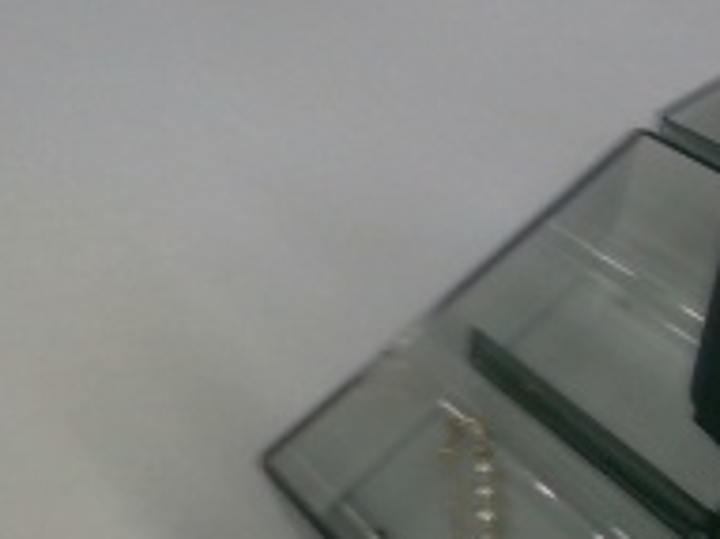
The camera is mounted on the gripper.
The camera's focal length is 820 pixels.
Give the pixel coordinates of any box.
=> column 559, row 386
